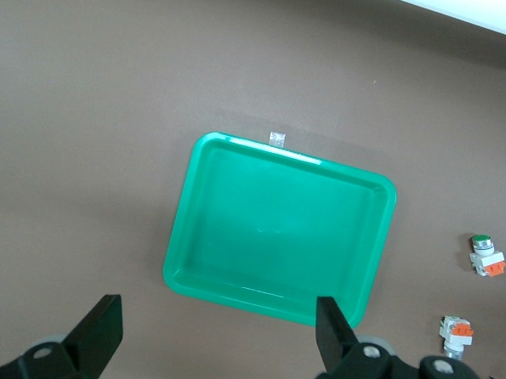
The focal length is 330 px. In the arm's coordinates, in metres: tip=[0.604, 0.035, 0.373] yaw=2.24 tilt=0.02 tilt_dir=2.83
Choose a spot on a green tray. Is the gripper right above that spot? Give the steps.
Green tray: at (281, 227)
Going straight down, the gripper lands at: (230, 199)
Gap right in the image ≈ 0.083 m
Gap up in the image ≈ -0.049 m
Image right, in the arm's axes = (cos(yaw), sin(yaw)) = (cos(2.24), sin(2.24)) = (-0.620, 0.784)
Image up, in the arm's axes = (-sin(yaw), cos(yaw)) = (-0.784, -0.620)
Move = gap right × image right + gap up × image up = 0.083 × (-0.620, 0.784) + (-0.049) × (-0.784, -0.620) = (-0.013, 0.095) m
Target = tip + move = (0.604, 0.035) + (-0.013, 0.095) = (0.591, 0.130) m
Length of the move = √((-0.013)² + 0.095²) = 0.096 m
Lined up (within 0.02 m)? 0.096 ≥ 0.02, so no
